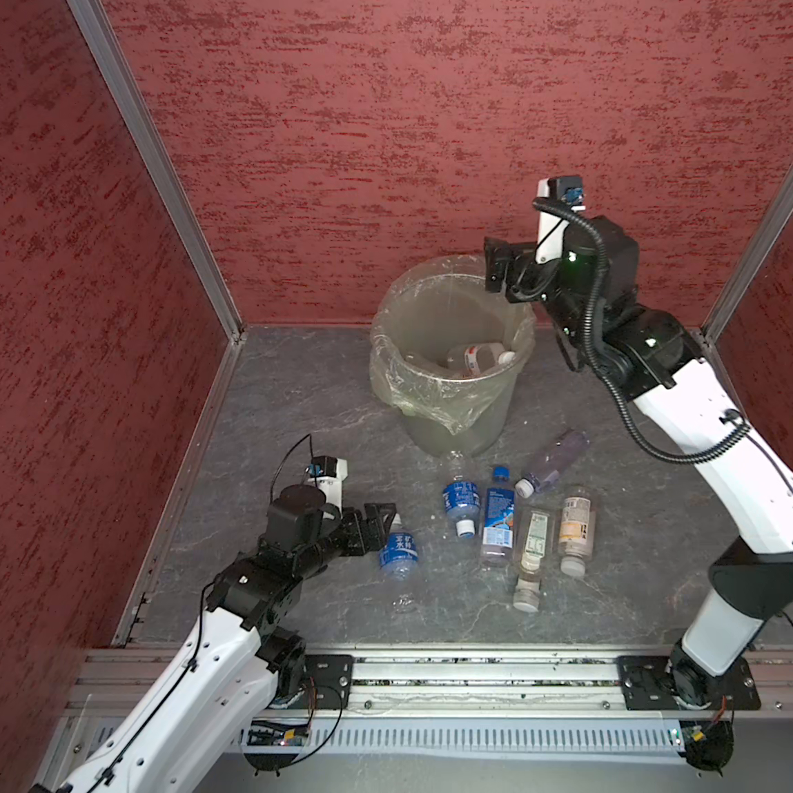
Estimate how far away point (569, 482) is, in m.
0.979
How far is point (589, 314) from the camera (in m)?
0.472
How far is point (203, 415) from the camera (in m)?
1.138
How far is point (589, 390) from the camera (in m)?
1.124
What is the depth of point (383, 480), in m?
0.983
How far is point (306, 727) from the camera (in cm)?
72.6
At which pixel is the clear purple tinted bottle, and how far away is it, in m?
(573, 444), 1.015 m
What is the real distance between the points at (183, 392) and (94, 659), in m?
0.497
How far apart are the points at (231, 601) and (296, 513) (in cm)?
11.3
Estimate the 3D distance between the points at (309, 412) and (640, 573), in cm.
72.6
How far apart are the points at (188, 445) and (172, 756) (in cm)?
71.8
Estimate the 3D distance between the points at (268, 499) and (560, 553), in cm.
51.0
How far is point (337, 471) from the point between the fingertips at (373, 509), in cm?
11.6
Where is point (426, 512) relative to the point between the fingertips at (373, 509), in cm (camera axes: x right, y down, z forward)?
8.1, 3.7, 12.0
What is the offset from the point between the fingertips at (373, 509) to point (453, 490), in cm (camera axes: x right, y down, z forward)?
13.0, -1.2, 8.4
